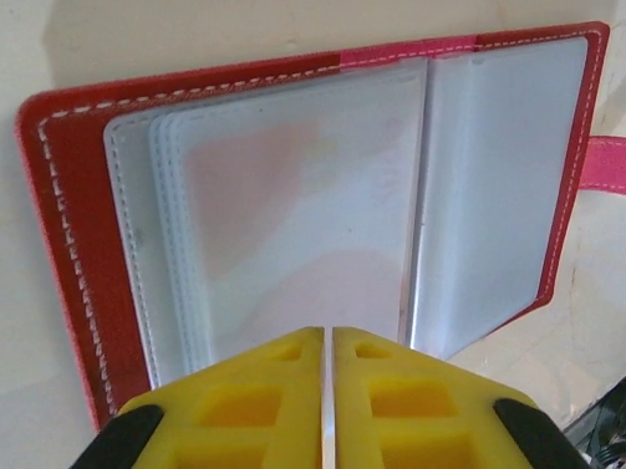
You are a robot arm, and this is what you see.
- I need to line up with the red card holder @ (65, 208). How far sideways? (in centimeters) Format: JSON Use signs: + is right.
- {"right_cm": -4.1}
